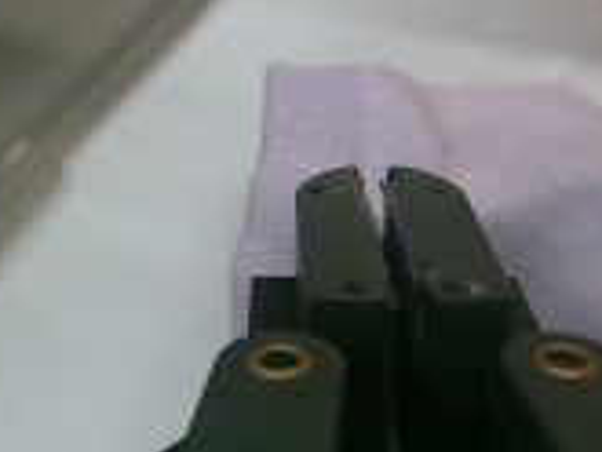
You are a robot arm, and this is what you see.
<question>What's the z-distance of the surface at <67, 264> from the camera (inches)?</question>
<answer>about 6.9 in</answer>
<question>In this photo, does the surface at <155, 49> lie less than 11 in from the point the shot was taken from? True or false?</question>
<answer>true</answer>
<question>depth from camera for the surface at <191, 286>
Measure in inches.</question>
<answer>about 6.4 in</answer>
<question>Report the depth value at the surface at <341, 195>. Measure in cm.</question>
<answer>about 10.2 cm</answer>
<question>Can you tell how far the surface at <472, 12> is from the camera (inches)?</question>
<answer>about 7.7 in</answer>
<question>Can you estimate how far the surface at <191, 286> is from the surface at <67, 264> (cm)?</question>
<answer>about 3.2 cm</answer>
